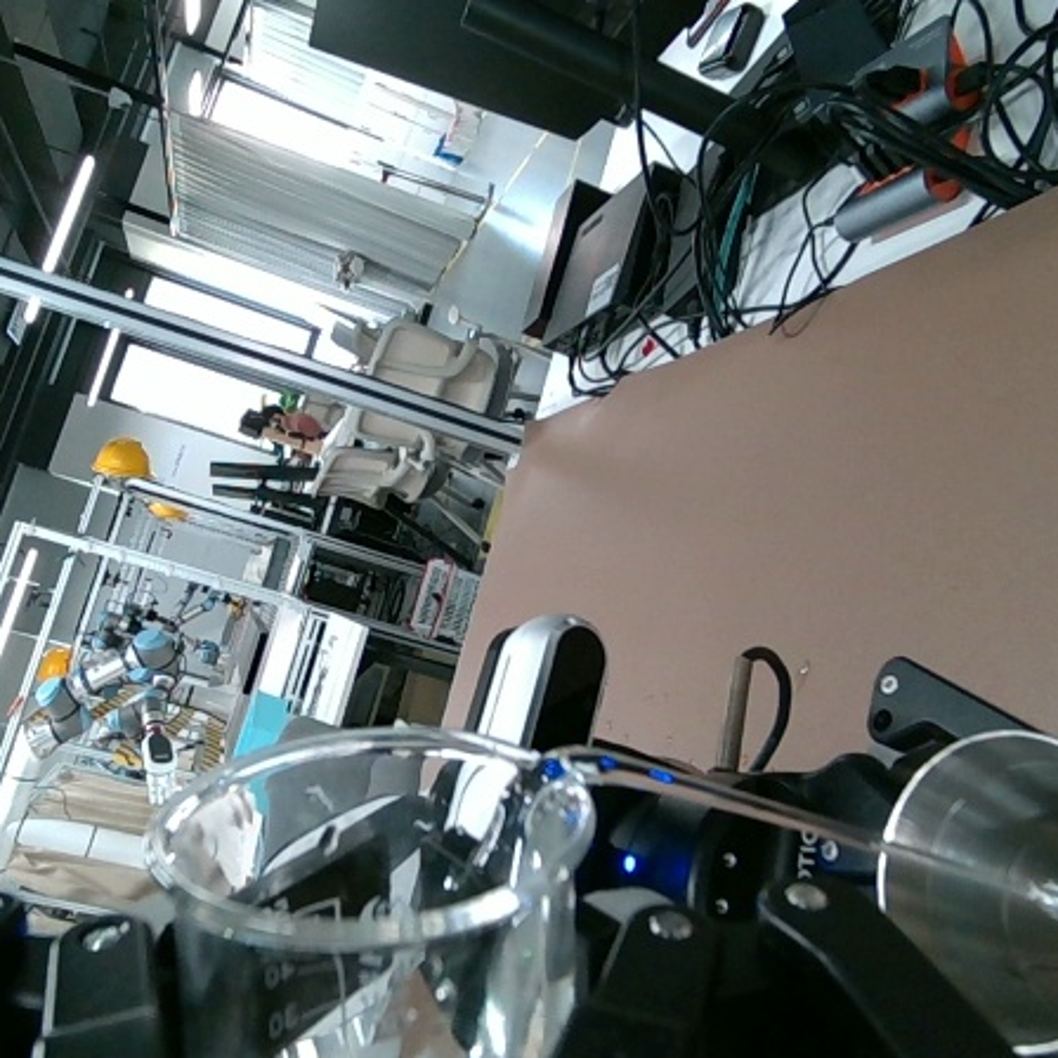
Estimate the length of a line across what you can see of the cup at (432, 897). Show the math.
True span ≈ 4.7 cm
Endpoints: (173, 897), (572, 897)
Span in pixels = 572 − 173 = 399 px
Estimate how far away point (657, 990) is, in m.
0.099
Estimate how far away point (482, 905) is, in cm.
10.8
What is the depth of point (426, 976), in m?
0.103
